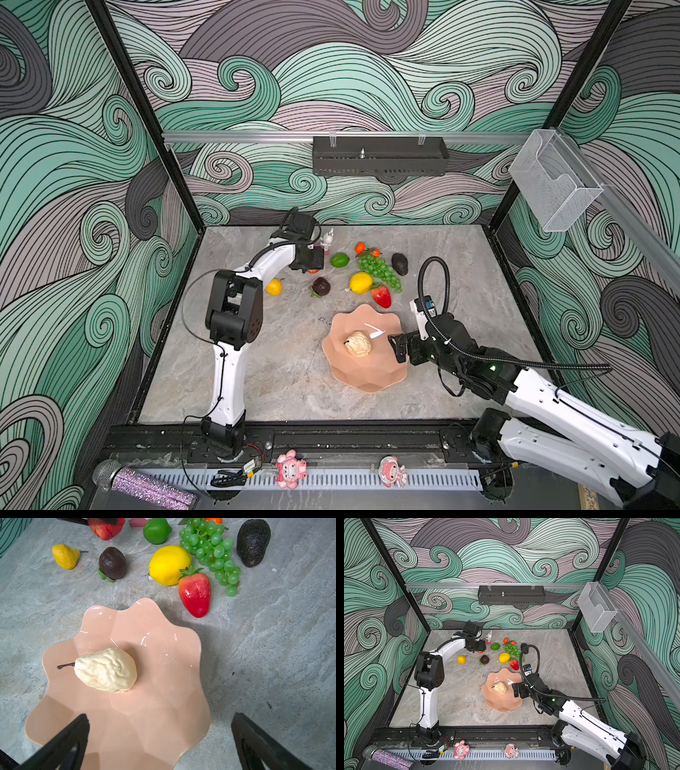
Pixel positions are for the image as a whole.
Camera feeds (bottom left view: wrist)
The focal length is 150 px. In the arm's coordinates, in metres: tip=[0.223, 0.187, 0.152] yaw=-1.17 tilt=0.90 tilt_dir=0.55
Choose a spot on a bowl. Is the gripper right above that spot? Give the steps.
Bowl: pixel (171, 712)
Spot straight below the gripper: (174, 713)
Gap right in the picture ≈ -0.004 m
Gap up in the picture ≈ 0.001 m
Picture right, in the arm's axes = (cos(yaw), sin(yaw)) = (cos(-1.17), sin(-1.17)) = (0.390, -0.921)
Picture up, in the arm's axes = (-sin(yaw), cos(yaw)) = (0.921, 0.390)
Move = gap right * picture right + gap up * picture up = -0.004 * (0.390, -0.921) + 0.001 * (0.921, 0.390) = (-0.001, 0.004) m
Goal = tip + move = (0.223, 0.187) + (-0.001, 0.004) = (0.222, 0.191) m
Distance to move = sqrt((-0.001)^2 + 0.004^2) = 0.004 m
Lined up (within 0.02 m)? 0.004 < 0.02, so yes
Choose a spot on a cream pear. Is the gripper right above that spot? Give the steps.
Cream pear: pixel (107, 670)
Spot straight below the gripper: (174, 713)
Gap right in the picture ≈ -0.087 m
Gap up in the picture ≈ 0.052 m
Picture right, in the arm's axes = (cos(yaw), sin(yaw)) = (cos(-1.17), sin(-1.17)) = (0.390, -0.921)
Picture up, in the arm's axes = (-sin(yaw), cos(yaw)) = (0.921, 0.390)
Move = gap right * picture right + gap up * picture up = -0.087 * (0.390, -0.921) + 0.052 * (0.921, 0.390) = (0.014, 0.100) m
Goal = tip + move = (0.223, 0.187) + (0.014, 0.100) = (0.237, 0.287) m
Distance to move = sqrt(0.014^2 + 0.100^2) = 0.101 m
Lined up (within 0.02 m)? 0.101 >= 0.02, so no
